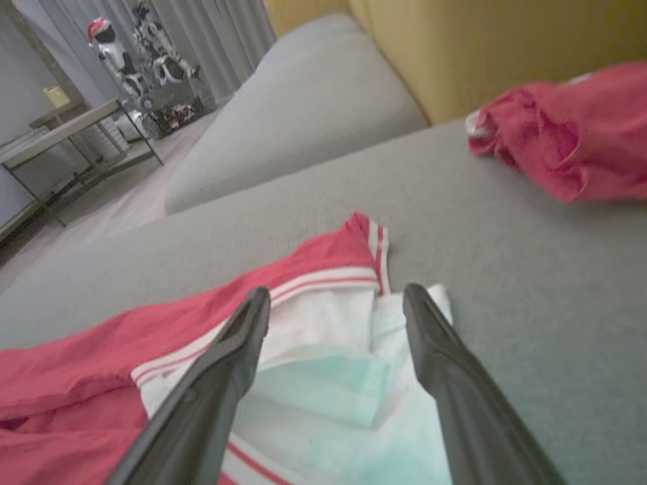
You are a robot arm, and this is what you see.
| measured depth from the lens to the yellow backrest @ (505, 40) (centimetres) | 46.0 |
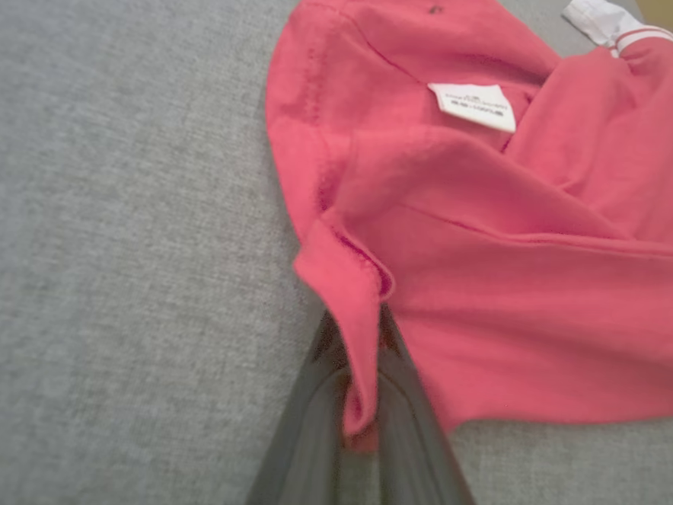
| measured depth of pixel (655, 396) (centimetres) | 11.4 |
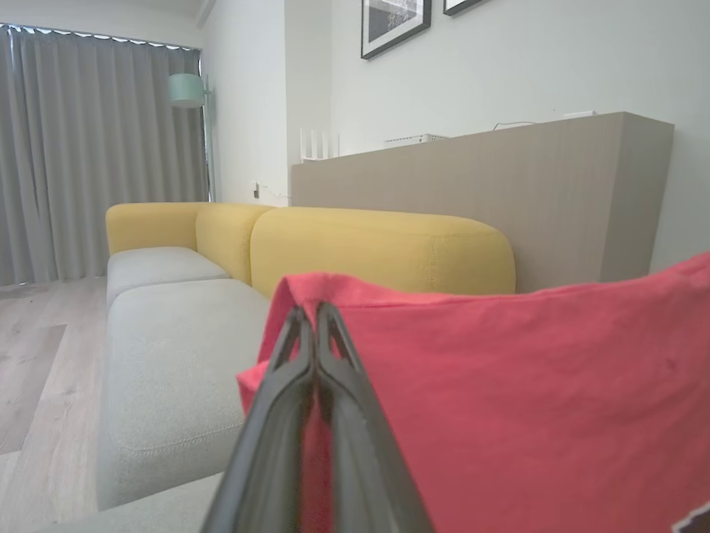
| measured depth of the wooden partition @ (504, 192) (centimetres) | 95.2 |
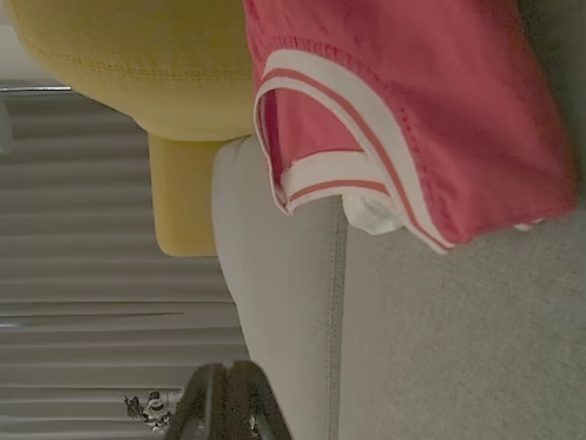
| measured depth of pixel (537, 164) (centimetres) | 18.1 |
